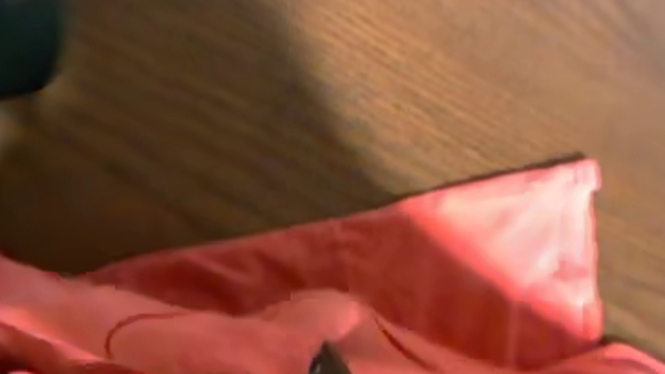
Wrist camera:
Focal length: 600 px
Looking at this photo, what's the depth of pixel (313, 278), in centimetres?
29.9

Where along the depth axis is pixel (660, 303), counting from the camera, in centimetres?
43.5

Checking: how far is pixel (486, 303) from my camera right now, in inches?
14.0

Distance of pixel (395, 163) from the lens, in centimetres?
32.4

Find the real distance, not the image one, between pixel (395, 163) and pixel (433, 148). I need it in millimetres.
27

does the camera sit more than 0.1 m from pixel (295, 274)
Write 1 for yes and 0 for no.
1

